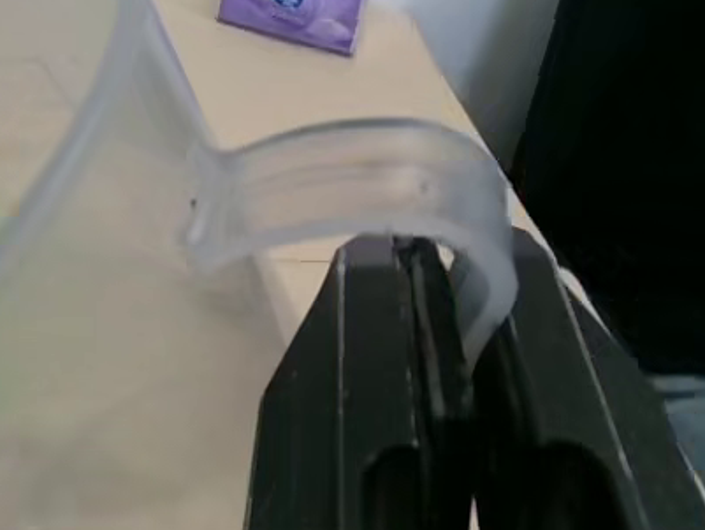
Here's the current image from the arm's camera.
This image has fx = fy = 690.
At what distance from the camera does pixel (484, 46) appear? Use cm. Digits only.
82.9
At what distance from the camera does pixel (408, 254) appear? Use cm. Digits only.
7.5
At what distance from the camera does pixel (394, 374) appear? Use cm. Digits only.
6.1
